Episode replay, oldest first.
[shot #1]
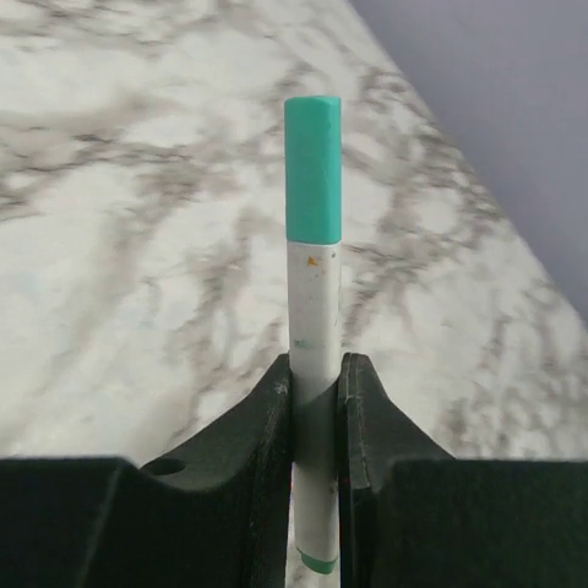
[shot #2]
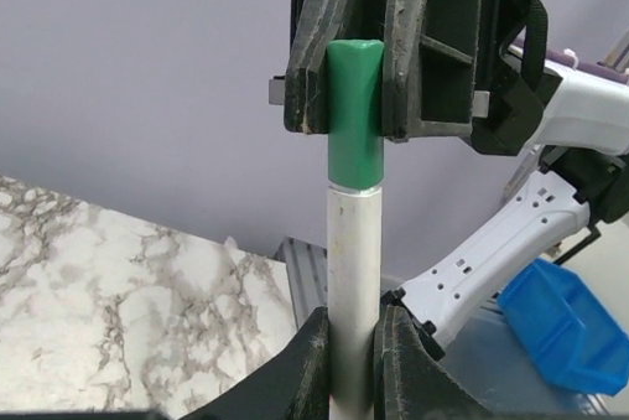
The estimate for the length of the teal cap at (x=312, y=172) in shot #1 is 1.1 inches.
